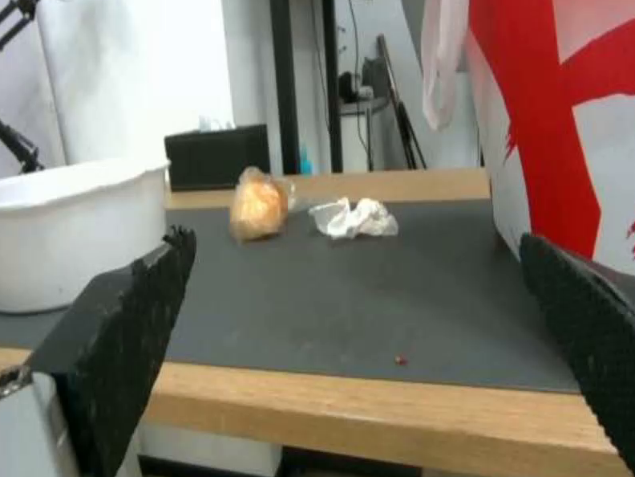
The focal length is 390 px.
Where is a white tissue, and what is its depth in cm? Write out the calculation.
Position in the image: (338, 222)
Endpoints: (313, 218), (394, 218)
Apparent size = 394 - 313 = 81 px
Actual size ~ 10.8 cm
Distance = focal length * actual size / apparent size = 390 * 10.8 / 81 = 52.0 cm
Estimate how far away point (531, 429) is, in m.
0.21
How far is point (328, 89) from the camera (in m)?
1.52
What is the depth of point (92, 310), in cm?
8.6
